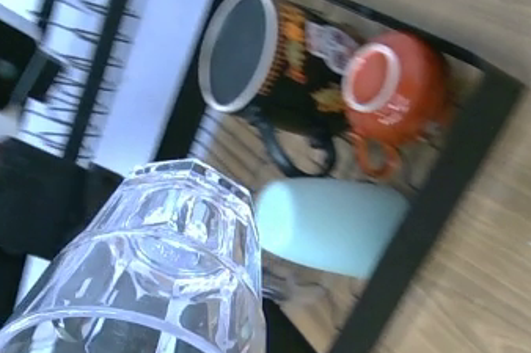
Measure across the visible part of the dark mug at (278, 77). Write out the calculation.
Actual size ≈ 10.6 cm
Edges: (254, 127), (312, 12)
Apparent size = √((312 − 254)² + (127 − 12)²) = 129 px
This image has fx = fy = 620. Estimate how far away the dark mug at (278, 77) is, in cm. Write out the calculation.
Depth = focal length × actual size ÷ apparent size = 620 × 10.6 ÷ 129 = 50.9 cm
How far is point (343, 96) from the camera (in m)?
0.522
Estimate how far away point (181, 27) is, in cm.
76.8
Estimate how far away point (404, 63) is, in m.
0.437
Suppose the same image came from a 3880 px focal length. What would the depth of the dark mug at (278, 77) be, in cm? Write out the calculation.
Depth = focal length × actual size ÷ apparent size = 3880 × 10.6 ÷ 129 = 318.8 cm
